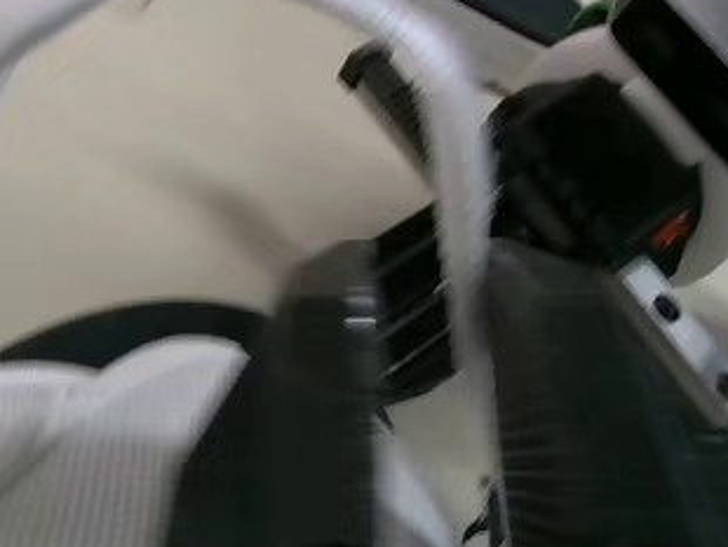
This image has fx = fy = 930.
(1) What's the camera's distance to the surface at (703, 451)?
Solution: 67mm
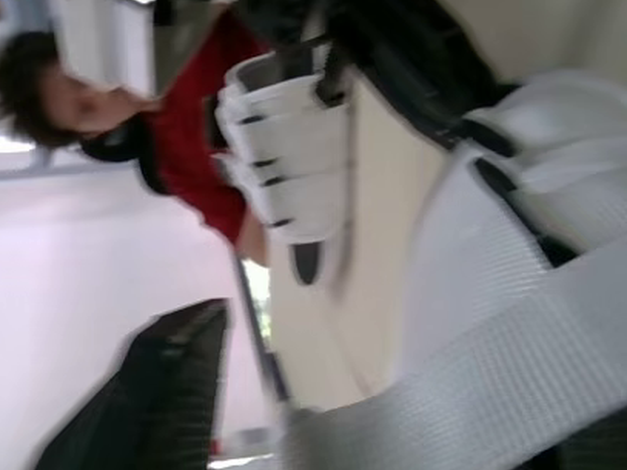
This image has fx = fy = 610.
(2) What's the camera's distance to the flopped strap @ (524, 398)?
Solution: 74mm
